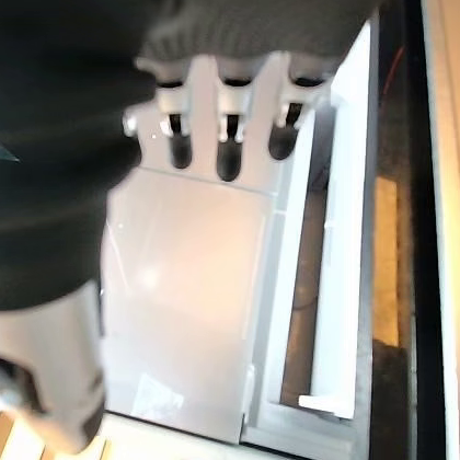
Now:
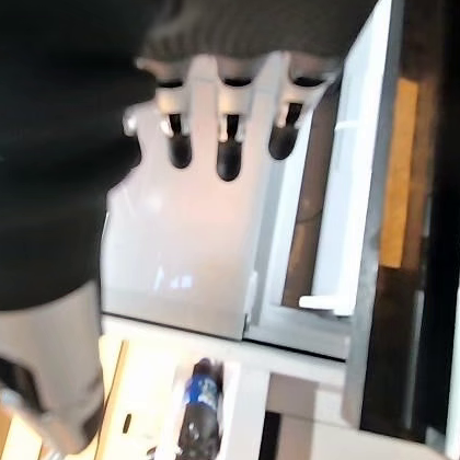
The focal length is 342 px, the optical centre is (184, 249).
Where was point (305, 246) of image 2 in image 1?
[301, 340]
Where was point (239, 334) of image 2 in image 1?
[236, 437]
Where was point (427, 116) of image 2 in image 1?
[401, 241]
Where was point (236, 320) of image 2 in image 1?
[232, 420]
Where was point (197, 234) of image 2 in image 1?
[194, 325]
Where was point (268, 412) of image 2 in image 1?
out of view
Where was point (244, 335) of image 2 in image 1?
[242, 438]
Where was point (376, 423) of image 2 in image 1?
out of view
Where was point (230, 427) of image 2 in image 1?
out of view
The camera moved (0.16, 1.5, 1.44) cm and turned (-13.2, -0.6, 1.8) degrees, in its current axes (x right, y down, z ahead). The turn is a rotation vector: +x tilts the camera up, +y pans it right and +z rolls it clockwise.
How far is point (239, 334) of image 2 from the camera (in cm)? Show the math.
In image 1: (236, 437)
Lens distortion: small
Corrected for the turn = (236, 437) rotated by (13.2, 0.6, -1.8) degrees = (239, 343)
Parallax in y = 343 - 334 = 9 px, too small to triangulate
Estimated depth: about 51.1 cm
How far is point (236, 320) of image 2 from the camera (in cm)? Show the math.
In image 1: (232, 420)
Lens distortion: small
Corrected for the turn = (232, 420) rotated by (13.2, 0.6, -1.8) degrees = (235, 329)
Parallax in y = 329 - 320 = 9 px, too small to triangulate
Estimated depth: about 51.6 cm
